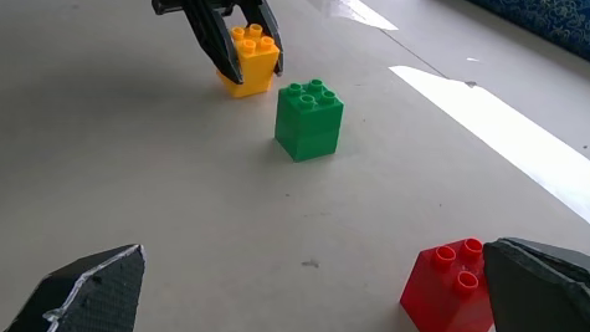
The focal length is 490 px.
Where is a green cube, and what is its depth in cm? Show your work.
Location: (309, 110)
Edge pixels: (304, 159), (312, 80)
Apparent size = √((312 − 304)² + (159 − 80)²) = 79 px
Physical size ≈ 4.9 cm
Distance from the camera = focal length × physical size ÷ apparent size = 490 × 4.9 ÷ 79 = 30.4 cm
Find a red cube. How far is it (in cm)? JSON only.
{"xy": [445, 300], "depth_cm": 20.2}
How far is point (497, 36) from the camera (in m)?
0.493
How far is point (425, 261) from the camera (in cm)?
20.7
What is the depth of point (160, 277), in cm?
23.3
